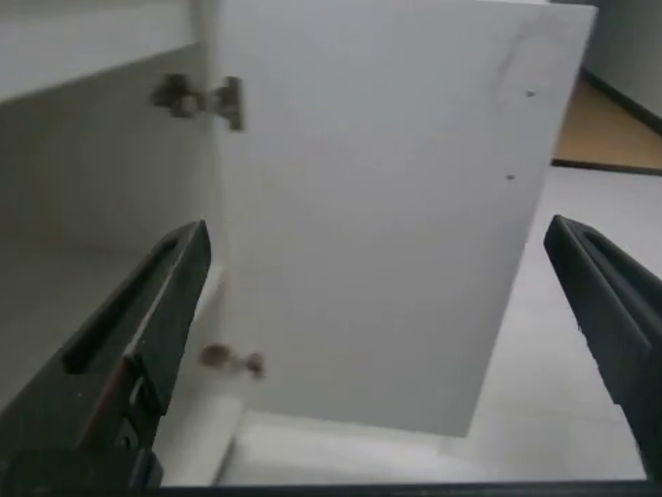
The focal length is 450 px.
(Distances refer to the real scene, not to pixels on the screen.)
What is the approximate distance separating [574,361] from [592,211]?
724 millimetres

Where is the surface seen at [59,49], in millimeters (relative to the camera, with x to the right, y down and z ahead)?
(-185, -136, 314)

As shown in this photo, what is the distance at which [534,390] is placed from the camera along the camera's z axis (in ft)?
2.869

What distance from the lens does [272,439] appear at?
2.471ft

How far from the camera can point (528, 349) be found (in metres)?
0.972

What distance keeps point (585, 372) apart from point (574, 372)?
0.080 feet

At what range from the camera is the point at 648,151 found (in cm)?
195.4

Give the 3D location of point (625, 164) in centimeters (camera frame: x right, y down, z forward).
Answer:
(121.5, -34.4, 180.7)

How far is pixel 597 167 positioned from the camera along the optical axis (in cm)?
180.6

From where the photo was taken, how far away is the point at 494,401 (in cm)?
84.5

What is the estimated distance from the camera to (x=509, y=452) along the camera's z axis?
0.755m

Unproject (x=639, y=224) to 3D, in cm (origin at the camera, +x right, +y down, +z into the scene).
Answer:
(100.1, -7.8, 141.7)

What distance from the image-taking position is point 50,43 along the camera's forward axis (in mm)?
305

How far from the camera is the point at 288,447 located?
744 mm
